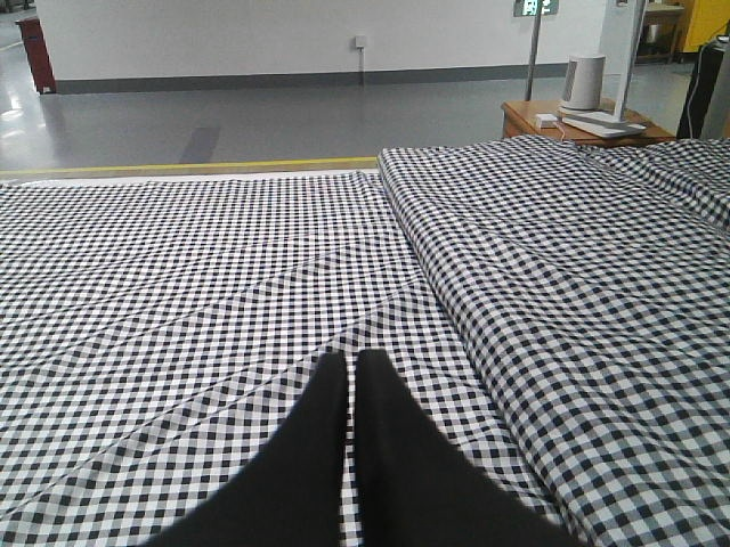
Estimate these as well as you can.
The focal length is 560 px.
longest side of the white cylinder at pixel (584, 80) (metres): 0.17
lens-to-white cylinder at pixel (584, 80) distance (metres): 1.90
